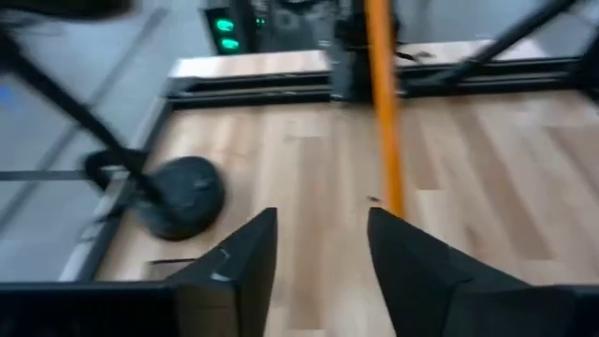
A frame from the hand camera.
For pixel (166, 47) and pixel (157, 164), which is farther from the camera? Return JSON.
=> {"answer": "pixel (166, 47)"}
So how far away from us is pixel (297, 28) in this picture (m)? Return JSON.
=> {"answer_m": 2.247}
Could you estimate how far pixel (304, 319) is from the camera (m)? Return JSON.
=> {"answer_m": 0.321}
farther from camera: pixel (166, 54) or pixel (286, 184)? Return JSON.
=> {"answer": "pixel (166, 54)"}
Determine the distance from pixel (304, 319) to pixel (166, 47). Answer in m. Return JSON.
=> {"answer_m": 2.878}
Measure how far pixel (119, 213) and pixel (157, 164) are from each other. Answer in m. Return JSON.
=> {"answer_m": 0.102}
how far is it pixel (286, 184) to pixel (297, 28)
Answer in m. Return JSON.
=> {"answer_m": 2.107}
Estimate how far from the lens pixel (119, 213) is. Answer in m. Return JSON.
=> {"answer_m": 0.416}
